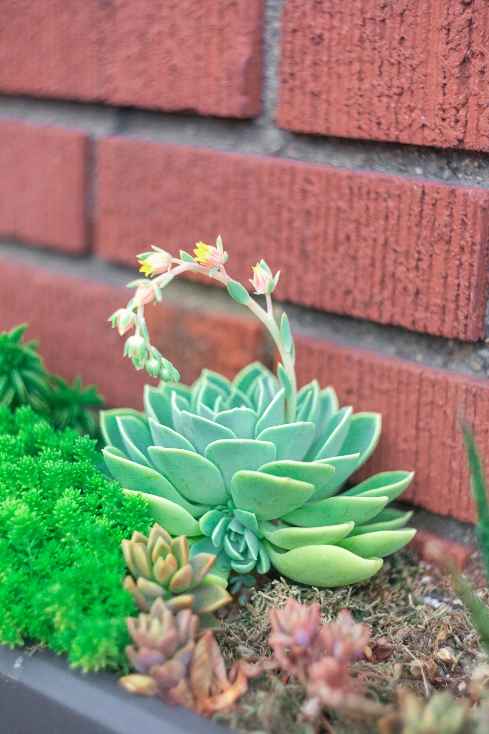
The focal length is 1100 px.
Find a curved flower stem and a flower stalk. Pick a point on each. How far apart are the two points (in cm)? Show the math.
Curved flower stem: at (259, 315), depth ≈ 38.8 cm
Flower stalk: at (215, 270), depth ≈ 38.4 cm
Gap across the image ≈ 2.2 cm
Depth gap = 38.8 - 38.4 = 0.4 cm
Distance = √(gap across the image² + depth gap²) = √(2.2² + 0.4²) = 2.2 cm
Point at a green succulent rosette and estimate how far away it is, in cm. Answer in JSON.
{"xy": [261, 477], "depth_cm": 37.8}
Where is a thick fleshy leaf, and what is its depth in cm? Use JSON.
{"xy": [323, 564], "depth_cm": 38.4}
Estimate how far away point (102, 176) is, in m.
0.527
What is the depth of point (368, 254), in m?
0.447
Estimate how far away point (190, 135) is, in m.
0.497
